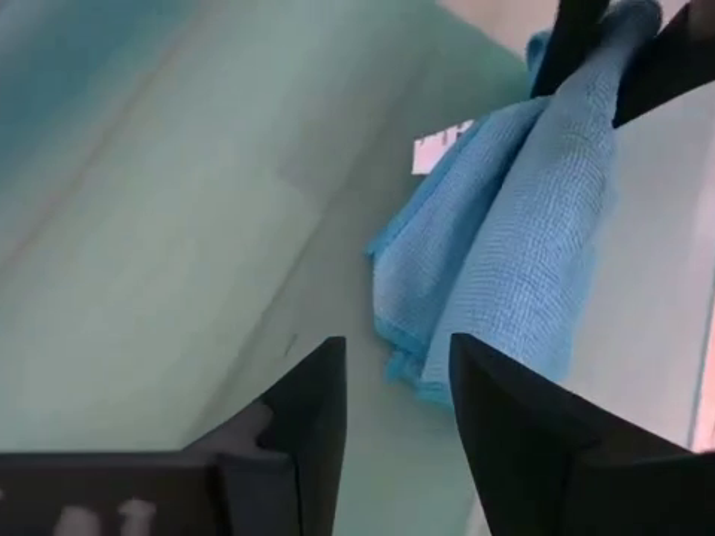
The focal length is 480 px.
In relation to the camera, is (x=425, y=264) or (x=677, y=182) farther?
(x=677, y=182)

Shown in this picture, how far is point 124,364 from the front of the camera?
14.2cm

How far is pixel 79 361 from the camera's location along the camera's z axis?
0.14 metres

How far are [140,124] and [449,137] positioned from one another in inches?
4.58

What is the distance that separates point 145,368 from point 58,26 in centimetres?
12.0

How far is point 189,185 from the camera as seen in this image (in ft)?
0.53

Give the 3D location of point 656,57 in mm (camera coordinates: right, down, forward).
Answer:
(101, -71, 163)

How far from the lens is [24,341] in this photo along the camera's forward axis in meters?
0.14

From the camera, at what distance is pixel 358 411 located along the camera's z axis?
16.0 centimetres

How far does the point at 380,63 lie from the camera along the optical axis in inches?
7.81

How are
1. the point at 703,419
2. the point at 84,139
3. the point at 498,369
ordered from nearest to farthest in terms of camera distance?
the point at 498,369, the point at 84,139, the point at 703,419

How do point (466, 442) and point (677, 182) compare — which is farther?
point (677, 182)

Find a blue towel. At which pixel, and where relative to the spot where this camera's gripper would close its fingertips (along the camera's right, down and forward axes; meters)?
[511,224], offset (0.039, -0.034, 0.041)

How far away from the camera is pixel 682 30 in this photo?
158 mm

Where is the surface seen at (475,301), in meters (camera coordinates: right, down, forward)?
(0.035, 0.010, 0.144)

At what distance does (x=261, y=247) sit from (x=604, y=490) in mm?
131

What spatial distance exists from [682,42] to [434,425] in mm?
149

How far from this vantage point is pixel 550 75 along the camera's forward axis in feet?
0.58
